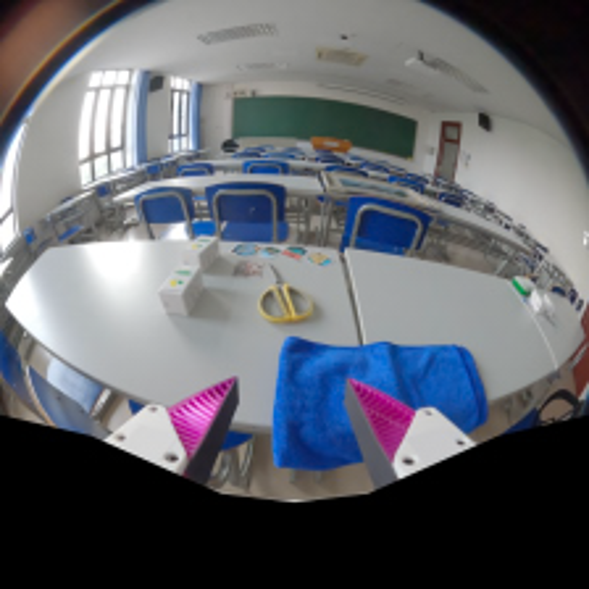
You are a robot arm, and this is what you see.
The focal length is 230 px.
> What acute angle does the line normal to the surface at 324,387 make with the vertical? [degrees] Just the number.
8
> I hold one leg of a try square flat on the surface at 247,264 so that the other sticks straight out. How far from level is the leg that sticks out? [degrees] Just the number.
90
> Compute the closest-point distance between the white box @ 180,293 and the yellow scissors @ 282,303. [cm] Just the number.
9.6
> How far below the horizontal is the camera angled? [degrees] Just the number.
39
